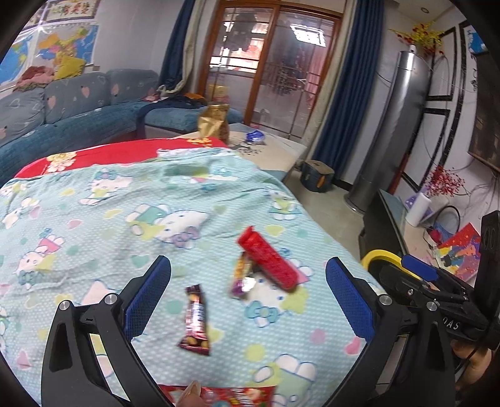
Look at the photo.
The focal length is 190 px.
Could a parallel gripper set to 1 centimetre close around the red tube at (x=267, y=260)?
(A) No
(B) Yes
A

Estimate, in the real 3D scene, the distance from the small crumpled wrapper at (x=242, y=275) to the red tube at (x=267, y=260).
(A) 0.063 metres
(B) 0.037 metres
B

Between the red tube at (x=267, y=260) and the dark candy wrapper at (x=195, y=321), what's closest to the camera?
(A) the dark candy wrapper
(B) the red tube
A

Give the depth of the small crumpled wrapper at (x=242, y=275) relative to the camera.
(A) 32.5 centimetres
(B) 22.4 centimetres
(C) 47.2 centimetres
B

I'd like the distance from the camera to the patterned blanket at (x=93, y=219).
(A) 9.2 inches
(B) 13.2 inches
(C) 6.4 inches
A

